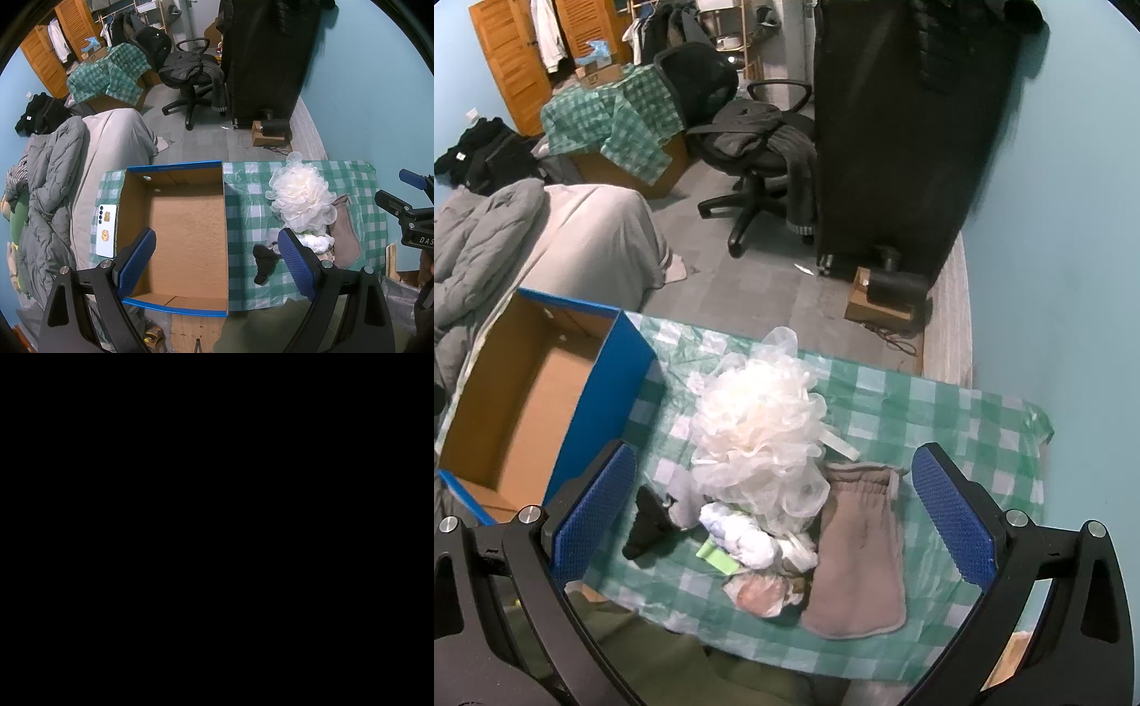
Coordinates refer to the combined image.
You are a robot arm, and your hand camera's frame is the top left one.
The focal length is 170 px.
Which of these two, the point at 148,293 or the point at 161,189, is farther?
the point at 161,189

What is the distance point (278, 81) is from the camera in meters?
0.818

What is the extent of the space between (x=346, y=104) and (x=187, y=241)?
0.797 m

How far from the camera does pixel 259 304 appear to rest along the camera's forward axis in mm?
302

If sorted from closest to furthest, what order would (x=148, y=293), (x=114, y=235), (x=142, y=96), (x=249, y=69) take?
(x=148, y=293), (x=114, y=235), (x=249, y=69), (x=142, y=96)

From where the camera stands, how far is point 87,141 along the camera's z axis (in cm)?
84.2

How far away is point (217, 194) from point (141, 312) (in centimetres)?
109.7

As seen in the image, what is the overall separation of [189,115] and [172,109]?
303 millimetres

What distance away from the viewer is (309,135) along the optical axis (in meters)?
0.885

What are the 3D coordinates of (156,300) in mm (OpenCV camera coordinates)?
(-125, 255, 271)

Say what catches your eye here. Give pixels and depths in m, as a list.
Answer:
- open blue cardboard box (173, 233): 0.388 m

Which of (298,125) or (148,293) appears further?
(298,125)

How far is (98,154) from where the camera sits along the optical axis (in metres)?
0.792

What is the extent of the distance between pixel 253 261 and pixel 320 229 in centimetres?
17.6

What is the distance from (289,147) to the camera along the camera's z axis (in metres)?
1.222

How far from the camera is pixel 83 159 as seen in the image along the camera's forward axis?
2.589ft

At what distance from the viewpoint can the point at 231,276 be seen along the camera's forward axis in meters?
0.338

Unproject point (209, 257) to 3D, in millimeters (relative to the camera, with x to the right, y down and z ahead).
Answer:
(-11, 177, 360)
